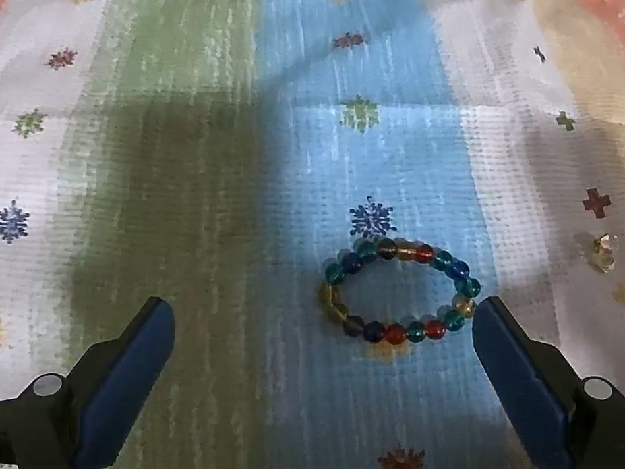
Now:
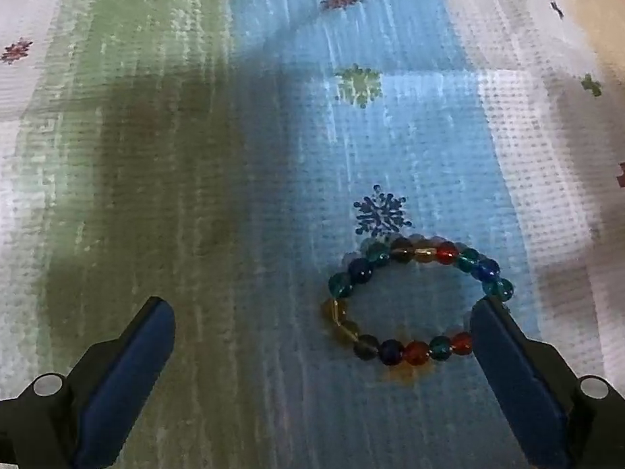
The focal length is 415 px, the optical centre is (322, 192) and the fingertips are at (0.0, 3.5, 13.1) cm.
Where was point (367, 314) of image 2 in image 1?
[356, 299]
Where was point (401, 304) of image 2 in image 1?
[385, 292]
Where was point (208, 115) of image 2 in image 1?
[233, 130]
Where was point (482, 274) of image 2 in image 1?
[454, 274]
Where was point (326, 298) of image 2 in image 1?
[322, 284]
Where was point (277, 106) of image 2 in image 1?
[291, 127]
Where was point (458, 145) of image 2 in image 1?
[440, 167]
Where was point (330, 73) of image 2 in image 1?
[336, 102]
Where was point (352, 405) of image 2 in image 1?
[340, 375]
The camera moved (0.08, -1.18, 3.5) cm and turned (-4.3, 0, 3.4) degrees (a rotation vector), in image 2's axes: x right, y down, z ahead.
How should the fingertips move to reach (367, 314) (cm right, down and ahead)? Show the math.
Same point in image 1: (356, 299)
Lens distortion: small
Corrected for the turn = (356, 299) rotated by (4.3, 0, -3.4) degrees = (361, 264)
Parallax in y = 264 - 314 = -50 px
Pixels from centre = 264 - 192 = 72 px
Depth = (focal length * move down - pixels from centre * move ahead) / parallax = (415 * (-1.18) - 72 * 3.5) / (-50) = (-489.7 - 252) / (-50) = -741.7 / (-50) = 14.8 cm
Right of the camera ≈ 1.7 cm
Down from the camera ≈ 4.5 cm
From the fingertips = (right, down, depth) - fingertips = (1.7, 4.5, 14.8) - (0.0, 3.5, 13.1) = (1.7, 1.0, 1.7) cm
If I closed now, would that point be between the fingertips? maybe
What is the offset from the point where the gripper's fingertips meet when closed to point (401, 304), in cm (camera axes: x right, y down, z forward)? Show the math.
Same point in image 1: (385, 292)
Lens distortion: small
Corrected for the turn = (385, 292) rotated by (4.3, 0, -3.4) degrees = (389, 256)
Parallax in y = 256 - 304 = -48 px
Pixels from centre = 256 - 192 = 64 px
Depth = (focal length * move down - pixels from centre * move ahead) / parallax = (415 * (-1.18) - 64 * 3.5) / (-48) = (-489.7 - 224) / (-48) = -713.7 / (-48) = 14.9 cm
Right of the camera = (x - centre x) * depth / focal length = (401 - 322) * 14.9 / 415 = 2.8 cm
Down from the camera = (y - centre y) * depth / focal length = (304 - 192) * 14.9 / 415 = 4.0 cm
From the fingertips = (right, down, depth) - fingertips = (2.8, 4.0, 14.9) - (0.0, 3.5, 13.1) = (2.8, 0.5, 1.8) cm
If I closed now, would that point be between the fingertips? no
